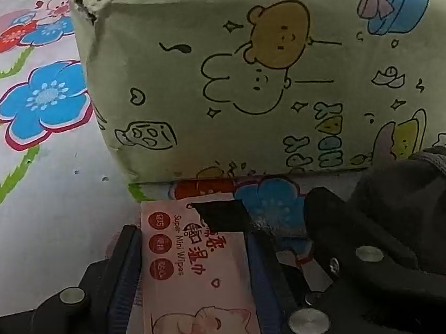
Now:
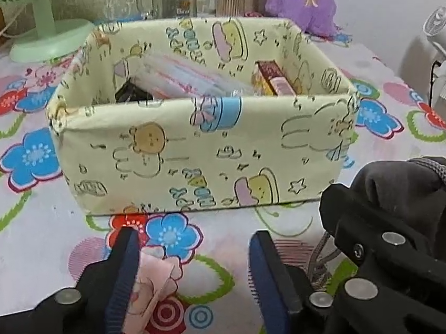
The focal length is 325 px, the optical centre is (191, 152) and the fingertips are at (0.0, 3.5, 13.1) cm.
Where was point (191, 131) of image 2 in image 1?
[353, 29]
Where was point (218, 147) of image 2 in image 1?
[379, 67]
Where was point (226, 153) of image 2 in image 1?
[386, 78]
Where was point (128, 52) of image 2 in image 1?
out of view
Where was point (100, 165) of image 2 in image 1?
[174, 87]
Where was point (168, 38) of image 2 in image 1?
out of view
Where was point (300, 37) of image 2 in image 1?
out of view
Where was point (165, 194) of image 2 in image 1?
[276, 146]
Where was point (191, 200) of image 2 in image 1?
[310, 157]
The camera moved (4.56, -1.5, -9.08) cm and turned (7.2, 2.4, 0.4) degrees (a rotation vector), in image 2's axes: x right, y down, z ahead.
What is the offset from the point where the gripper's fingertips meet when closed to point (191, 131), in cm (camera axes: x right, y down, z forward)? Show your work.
Match in image 1: (353, 29)
Lens distortion: too large to triangulate
Depth ≈ 18.2 cm
Right of the camera = (x - centre x) * depth / focal length = (191 - 191) * 18.2 / 325 = 0.0 cm
Down from the camera = (y - centre y) * depth / focal length = (131 - 152) * 18.2 / 325 = -1.2 cm
From the fingertips = (right, down, depth) - fingertips = (0.0, -1.2, 18.2) - (0.0, 3.5, 13.1) = (0.0, -4.7, 5.1) cm
If I closed now, would that point be between the fingertips? no
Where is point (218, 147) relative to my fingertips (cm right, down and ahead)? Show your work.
Match in image 1: (379, 67)
Lens distortion: too large to triangulate
Depth ≈ 19.4 cm
Right of the camera = (x - centre x) * depth / focal length = (218 - 191) * 19.4 / 325 = 1.6 cm
Down from the camera = (y - centre y) * depth / focal length = (147 - 152) * 19.4 / 325 = -0.3 cm
From the fingertips = (right, down, depth) - fingertips = (1.6, -0.3, 19.4) - (0.0, 3.5, 13.1) = (1.6, -3.8, 6.3) cm
If I closed now, would that point be between the fingertips? no
